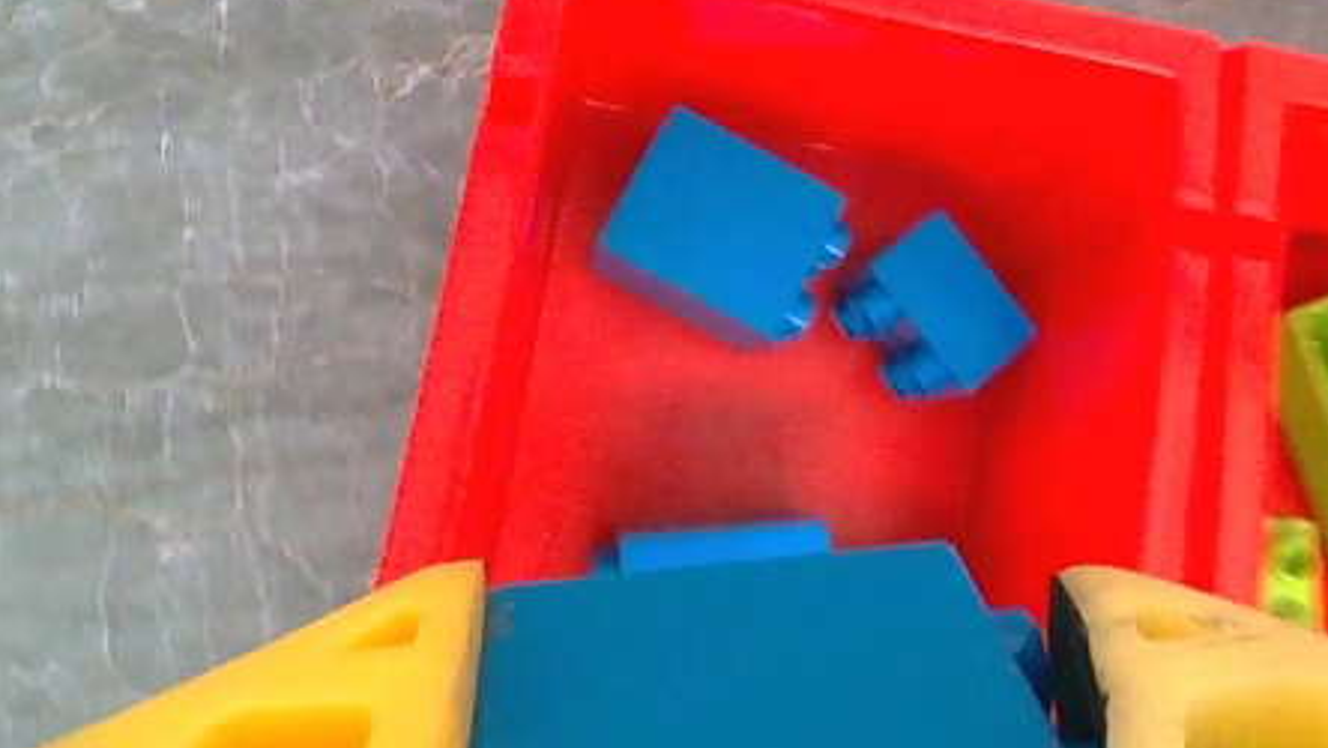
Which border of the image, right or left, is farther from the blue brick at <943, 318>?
Left
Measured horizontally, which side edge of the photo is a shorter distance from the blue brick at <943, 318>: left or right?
Right
